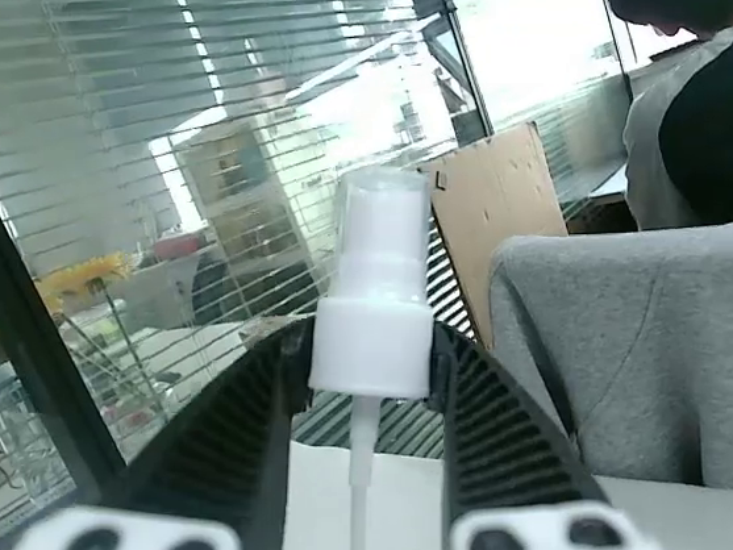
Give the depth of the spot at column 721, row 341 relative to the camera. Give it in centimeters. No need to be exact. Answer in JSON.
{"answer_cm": 41}

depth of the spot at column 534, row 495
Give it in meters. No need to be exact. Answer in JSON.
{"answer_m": 0.09}

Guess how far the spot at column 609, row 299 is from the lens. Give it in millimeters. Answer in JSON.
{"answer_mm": 453}

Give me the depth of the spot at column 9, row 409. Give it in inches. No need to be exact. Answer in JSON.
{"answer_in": 27}

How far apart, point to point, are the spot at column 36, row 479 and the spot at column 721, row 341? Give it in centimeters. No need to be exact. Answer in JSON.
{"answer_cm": 70}

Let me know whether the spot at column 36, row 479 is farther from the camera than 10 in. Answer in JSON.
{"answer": true}

